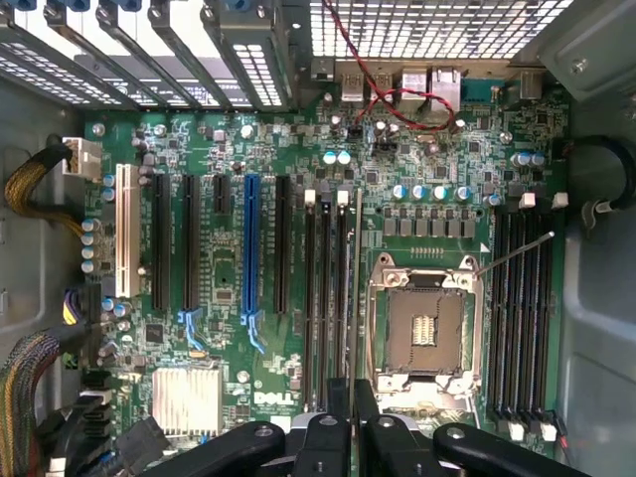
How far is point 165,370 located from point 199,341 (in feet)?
0.092

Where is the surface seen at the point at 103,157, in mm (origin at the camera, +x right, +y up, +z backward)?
(-144, 58, -262)

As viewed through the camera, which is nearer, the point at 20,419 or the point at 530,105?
the point at 20,419

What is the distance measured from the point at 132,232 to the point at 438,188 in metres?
0.200

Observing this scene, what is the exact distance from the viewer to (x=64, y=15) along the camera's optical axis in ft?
0.496

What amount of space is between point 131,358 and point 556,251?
0.296 meters

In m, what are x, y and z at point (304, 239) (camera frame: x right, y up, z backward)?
(-0.008, 0.002, -0.261)

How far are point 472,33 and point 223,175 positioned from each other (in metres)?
0.163

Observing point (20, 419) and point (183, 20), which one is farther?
point (20, 419)

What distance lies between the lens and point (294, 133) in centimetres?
26.0

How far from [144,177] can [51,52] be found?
90 millimetres

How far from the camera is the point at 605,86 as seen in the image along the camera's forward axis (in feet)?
0.608

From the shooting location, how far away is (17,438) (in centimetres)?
19.0

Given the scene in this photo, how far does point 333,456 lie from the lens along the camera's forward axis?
0.090 metres

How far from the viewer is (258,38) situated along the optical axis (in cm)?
15.7

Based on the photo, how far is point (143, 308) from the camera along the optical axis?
0.267m

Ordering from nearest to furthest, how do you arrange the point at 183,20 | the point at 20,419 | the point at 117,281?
the point at 183,20 < the point at 20,419 < the point at 117,281

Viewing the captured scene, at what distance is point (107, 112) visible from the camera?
0.262 m

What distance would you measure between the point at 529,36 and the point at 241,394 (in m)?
0.269

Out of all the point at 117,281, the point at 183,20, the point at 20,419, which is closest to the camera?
the point at 183,20

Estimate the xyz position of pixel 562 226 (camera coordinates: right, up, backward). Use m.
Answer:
(0.163, 0.011, -0.257)

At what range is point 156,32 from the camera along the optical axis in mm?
156

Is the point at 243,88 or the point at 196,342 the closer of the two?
the point at 243,88
